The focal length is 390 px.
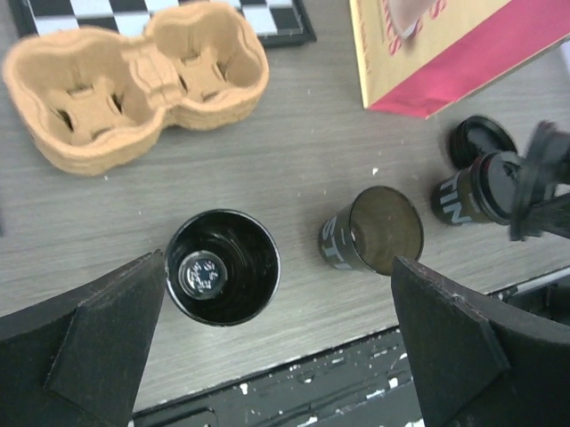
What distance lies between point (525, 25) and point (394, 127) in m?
0.191

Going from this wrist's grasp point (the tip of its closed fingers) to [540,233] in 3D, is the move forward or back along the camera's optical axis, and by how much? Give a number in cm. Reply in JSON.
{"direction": "forward", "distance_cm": 10.9}

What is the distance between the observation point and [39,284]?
33.1 centimetres

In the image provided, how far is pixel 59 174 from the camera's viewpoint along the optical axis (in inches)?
14.01

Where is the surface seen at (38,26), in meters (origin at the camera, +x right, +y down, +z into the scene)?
(-0.232, -0.177, 0.359)

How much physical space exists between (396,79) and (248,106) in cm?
19.5

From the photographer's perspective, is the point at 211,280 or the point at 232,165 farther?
the point at 232,165

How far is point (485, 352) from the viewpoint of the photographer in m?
0.081

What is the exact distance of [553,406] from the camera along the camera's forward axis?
0.062 m

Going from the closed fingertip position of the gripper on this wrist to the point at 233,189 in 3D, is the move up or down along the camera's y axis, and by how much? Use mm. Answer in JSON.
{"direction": "up", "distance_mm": 44}

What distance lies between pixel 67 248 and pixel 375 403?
1.167 ft

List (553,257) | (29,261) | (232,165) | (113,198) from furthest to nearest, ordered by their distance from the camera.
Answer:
(553,257), (232,165), (113,198), (29,261)

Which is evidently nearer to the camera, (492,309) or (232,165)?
(492,309)

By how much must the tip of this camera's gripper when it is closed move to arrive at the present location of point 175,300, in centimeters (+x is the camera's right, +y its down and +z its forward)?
(-7.5, 4.3, 12.5)

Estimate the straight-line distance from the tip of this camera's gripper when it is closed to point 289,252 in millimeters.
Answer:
279

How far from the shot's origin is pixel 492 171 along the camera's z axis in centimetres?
43.0

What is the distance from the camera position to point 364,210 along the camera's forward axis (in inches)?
16.44

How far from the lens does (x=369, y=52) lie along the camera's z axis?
1.677ft

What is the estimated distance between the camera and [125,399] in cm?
11.2

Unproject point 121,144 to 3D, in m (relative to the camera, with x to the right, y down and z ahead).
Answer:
(-0.129, -0.055, 0.303)

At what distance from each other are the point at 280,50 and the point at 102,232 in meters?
0.304

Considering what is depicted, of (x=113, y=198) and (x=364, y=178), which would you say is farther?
(x=364, y=178)

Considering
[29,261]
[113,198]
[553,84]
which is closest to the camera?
[29,261]

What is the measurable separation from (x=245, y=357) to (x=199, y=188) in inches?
7.06

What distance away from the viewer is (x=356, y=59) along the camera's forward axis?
1.729ft

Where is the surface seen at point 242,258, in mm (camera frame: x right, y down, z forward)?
(-39, 41, 353)

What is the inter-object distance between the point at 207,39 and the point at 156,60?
0.074 meters
